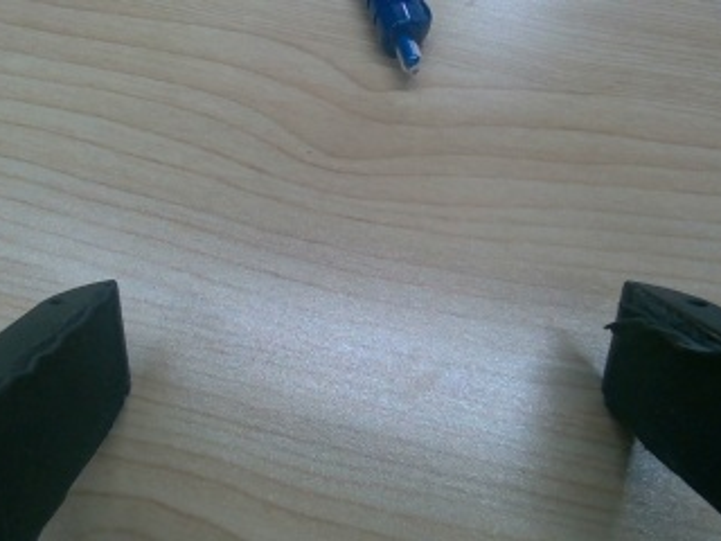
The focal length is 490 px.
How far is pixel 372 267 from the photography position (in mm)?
111

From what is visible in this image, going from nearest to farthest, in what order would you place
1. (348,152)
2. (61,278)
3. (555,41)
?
(61,278), (348,152), (555,41)

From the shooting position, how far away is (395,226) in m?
0.116

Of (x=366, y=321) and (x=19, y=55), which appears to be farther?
(x=19, y=55)

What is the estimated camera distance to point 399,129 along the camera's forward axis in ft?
0.421

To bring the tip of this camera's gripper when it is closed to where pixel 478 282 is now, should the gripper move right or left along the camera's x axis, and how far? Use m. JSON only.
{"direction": "right", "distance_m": 0.026}

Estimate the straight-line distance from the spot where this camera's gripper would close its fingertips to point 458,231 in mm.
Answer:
28

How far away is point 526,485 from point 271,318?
0.059 metres

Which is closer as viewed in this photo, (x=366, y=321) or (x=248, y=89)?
(x=366, y=321)

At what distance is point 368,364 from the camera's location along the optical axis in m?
0.101

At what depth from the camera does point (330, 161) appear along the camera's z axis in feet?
0.402

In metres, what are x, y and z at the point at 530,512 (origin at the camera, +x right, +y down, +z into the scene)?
(0.031, 0.044, 0.092)

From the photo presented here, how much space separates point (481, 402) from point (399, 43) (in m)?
0.095

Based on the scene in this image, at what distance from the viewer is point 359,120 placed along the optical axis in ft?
0.423

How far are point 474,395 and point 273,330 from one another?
4.3 cm

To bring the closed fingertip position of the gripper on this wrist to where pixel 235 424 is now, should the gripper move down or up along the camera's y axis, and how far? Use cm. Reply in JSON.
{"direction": "down", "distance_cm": 2.4}

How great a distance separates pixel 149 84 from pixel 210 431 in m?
0.095

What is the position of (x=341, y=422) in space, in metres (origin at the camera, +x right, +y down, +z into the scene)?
(-0.004, 0.030, 0.095)

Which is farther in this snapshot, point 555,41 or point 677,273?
point 555,41

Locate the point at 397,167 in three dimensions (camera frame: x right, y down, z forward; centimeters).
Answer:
(0.9, -2.5, 12.3)

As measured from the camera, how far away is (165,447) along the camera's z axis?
0.091m

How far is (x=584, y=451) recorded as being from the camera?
9.7 cm

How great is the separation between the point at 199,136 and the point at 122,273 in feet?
0.135

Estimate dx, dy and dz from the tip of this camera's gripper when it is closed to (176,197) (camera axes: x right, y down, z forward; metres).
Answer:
(-0.044, -0.024, 0.002)

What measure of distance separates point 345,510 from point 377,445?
0.042 ft

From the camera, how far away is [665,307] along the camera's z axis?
0.253 feet

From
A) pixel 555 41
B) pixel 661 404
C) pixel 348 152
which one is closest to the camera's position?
pixel 661 404
